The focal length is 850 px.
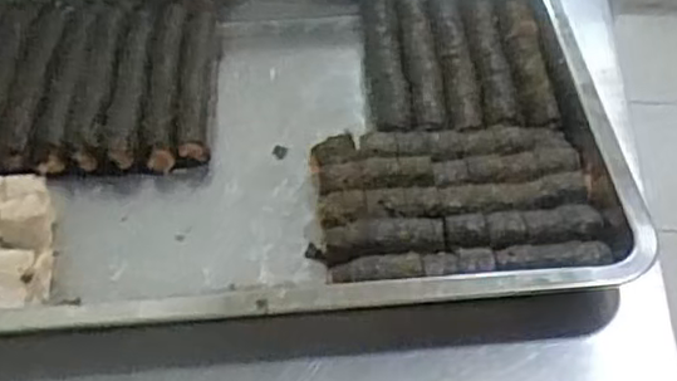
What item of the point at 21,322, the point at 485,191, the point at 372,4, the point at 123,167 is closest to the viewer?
the point at 21,322

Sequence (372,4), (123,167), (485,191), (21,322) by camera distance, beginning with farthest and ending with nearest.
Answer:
1. (372,4)
2. (123,167)
3. (485,191)
4. (21,322)

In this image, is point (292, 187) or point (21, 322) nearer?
point (21, 322)

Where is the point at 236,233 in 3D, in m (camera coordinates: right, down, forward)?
(-0.071, 0.030, 0.614)

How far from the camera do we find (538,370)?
532mm

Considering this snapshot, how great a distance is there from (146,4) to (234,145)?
0.178 m

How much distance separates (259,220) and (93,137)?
13.9cm

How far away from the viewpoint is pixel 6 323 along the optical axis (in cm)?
51.6

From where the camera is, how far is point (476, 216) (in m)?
0.571

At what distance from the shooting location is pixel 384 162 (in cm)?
61.4

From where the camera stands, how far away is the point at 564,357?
532 millimetres

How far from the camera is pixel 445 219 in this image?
572mm

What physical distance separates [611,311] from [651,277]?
36 mm

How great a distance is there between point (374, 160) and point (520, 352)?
17.2cm

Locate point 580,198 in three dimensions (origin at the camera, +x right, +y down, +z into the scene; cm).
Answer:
(17.0, 0.5, 58.5)

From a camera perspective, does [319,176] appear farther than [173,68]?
No

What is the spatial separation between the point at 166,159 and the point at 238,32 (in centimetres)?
16.9

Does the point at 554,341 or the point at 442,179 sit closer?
the point at 554,341

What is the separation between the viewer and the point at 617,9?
2.072 metres

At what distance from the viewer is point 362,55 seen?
29.49 inches

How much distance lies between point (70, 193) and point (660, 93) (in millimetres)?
1733

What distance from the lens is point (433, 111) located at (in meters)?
0.656

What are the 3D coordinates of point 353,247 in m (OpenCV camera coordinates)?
(0.011, 0.037, 0.565)
